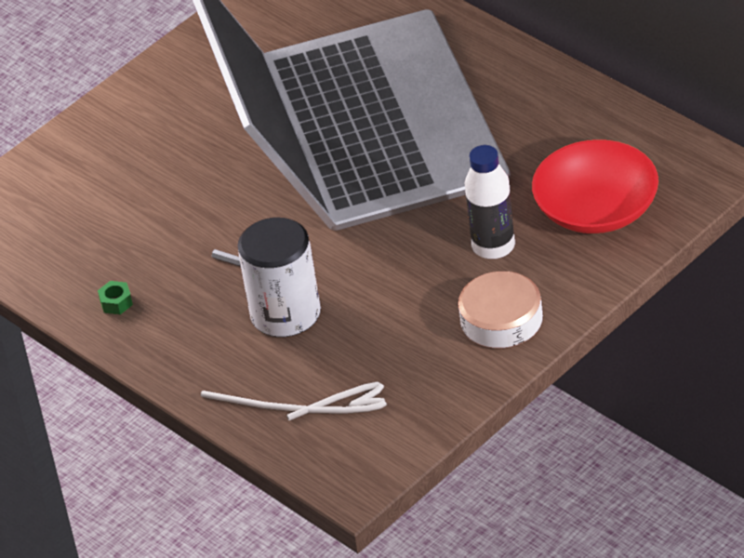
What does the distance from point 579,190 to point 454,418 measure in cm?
34.8

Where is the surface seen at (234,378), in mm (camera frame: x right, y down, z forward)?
(-142, 102, 3454)

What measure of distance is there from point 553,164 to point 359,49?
0.313 m

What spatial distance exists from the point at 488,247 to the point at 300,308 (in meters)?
0.217

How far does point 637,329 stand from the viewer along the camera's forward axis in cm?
405.7

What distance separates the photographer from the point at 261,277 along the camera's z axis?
3425mm

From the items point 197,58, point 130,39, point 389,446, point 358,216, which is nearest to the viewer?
point 389,446

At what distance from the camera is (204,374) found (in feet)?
11.358

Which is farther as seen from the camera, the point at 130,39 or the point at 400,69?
the point at 130,39

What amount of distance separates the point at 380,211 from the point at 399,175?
0.185ft

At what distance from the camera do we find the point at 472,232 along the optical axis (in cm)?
352.7

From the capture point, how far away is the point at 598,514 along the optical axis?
162.14 inches

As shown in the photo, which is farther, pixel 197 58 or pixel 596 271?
pixel 197 58

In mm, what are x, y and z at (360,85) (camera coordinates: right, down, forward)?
(-13, -217, 3737)

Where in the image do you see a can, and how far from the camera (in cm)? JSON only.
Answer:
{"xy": [500, 310], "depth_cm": 343.4}

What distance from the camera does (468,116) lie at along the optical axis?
368.3 cm

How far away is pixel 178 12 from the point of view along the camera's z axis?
192.30 inches

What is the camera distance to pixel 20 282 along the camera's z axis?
3588 mm
